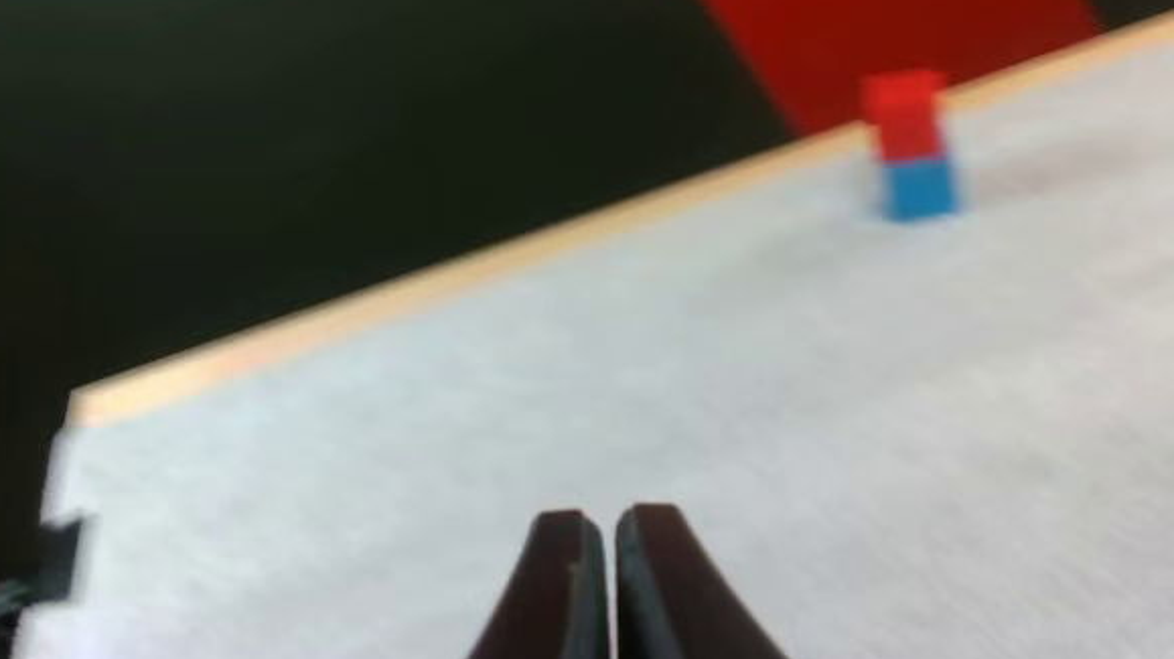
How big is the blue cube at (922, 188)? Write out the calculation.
Real size ≈ 3.6 cm
Edges: (887, 194), (953, 183)
Apparent size = √((953 - 887)² + (194 - 183)²) = 67 px
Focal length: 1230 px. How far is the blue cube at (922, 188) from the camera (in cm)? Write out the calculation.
Distance = focal length × real size / apparent size = 1230 × 3.6 / 67 = 66.1 cm
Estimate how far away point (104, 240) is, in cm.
102.9
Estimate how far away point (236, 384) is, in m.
0.753
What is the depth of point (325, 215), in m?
1.068
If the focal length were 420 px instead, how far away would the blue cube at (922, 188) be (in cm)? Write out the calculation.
Distance = focal length × real size / apparent size = 420 × 3.6 / 67 = 22.6 cm
